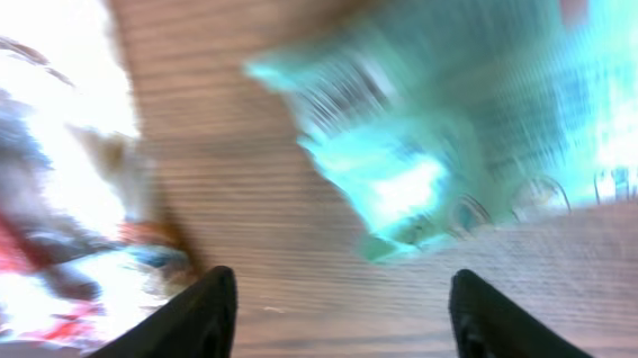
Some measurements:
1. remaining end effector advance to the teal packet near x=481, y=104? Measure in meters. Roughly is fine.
0.03m
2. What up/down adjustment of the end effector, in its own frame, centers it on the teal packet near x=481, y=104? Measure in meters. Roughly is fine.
0.04m up
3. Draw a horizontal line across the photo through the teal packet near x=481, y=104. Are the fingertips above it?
no
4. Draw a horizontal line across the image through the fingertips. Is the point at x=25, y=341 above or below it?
below
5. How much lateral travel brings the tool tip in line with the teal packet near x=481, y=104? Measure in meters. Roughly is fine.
0.04m to the right
